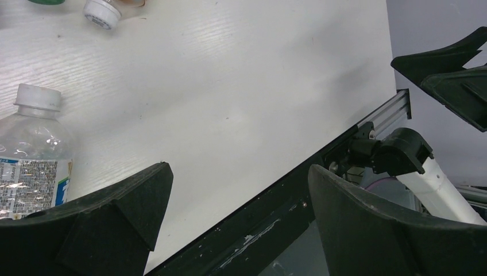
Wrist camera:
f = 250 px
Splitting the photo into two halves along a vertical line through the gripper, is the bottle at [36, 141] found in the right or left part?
left
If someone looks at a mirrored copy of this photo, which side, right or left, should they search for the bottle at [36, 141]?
right
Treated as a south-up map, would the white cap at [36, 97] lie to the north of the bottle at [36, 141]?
no
